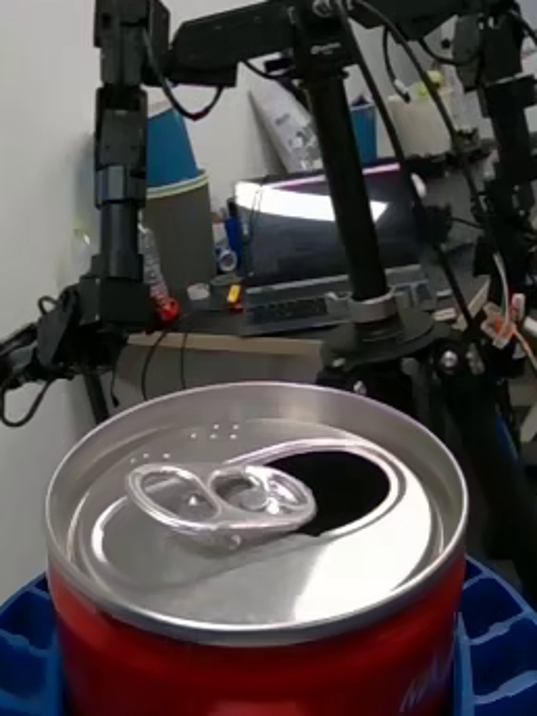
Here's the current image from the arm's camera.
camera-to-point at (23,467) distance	1.68 m
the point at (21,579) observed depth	1.70 m
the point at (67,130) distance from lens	1.72 m
